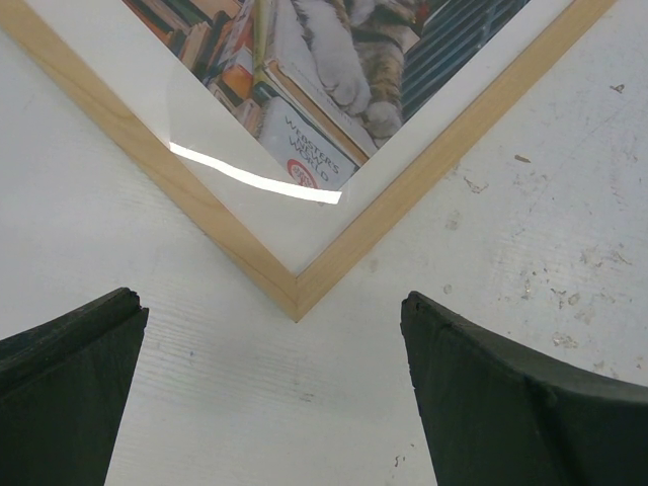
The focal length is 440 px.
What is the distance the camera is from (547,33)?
1.069ft

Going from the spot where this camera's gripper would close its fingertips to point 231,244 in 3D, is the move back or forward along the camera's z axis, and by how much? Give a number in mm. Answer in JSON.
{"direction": "forward", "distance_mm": 145}

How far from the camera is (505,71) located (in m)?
0.315

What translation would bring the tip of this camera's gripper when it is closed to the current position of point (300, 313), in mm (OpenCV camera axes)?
(2, 30, 156)

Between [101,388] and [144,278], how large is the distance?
0.611 ft

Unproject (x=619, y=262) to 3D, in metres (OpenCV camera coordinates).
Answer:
(0.222, 0.015, 0.350)

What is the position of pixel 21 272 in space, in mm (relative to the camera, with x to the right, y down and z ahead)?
(-200, 20, 270)

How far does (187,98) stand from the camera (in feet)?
0.926

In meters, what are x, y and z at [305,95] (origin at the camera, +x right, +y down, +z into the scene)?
(-0.013, -0.099, 0.295)

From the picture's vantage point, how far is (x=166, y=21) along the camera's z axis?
0.278m

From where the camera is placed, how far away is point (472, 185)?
0.327 m

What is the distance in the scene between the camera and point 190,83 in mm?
282

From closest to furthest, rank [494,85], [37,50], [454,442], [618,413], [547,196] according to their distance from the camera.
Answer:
[618,413] → [454,442] → [37,50] → [494,85] → [547,196]

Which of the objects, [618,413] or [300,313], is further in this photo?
[300,313]

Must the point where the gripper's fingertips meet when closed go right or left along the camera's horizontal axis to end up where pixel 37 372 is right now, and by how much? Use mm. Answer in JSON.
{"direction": "left", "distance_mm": 38}

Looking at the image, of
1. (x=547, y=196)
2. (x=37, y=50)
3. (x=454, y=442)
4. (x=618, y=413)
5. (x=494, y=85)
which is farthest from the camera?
(x=547, y=196)

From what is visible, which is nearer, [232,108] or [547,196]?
[232,108]

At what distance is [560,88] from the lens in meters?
0.337

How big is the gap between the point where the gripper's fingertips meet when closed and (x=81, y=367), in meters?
0.063

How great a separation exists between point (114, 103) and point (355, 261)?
0.630 feet

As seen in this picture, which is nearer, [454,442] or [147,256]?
[454,442]

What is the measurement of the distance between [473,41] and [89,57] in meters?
0.260

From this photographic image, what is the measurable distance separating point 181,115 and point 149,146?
0.029 m

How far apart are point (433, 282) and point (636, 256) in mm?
161

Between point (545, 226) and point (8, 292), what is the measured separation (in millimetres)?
380

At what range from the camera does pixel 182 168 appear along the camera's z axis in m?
0.284

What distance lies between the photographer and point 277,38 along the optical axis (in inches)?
11.45
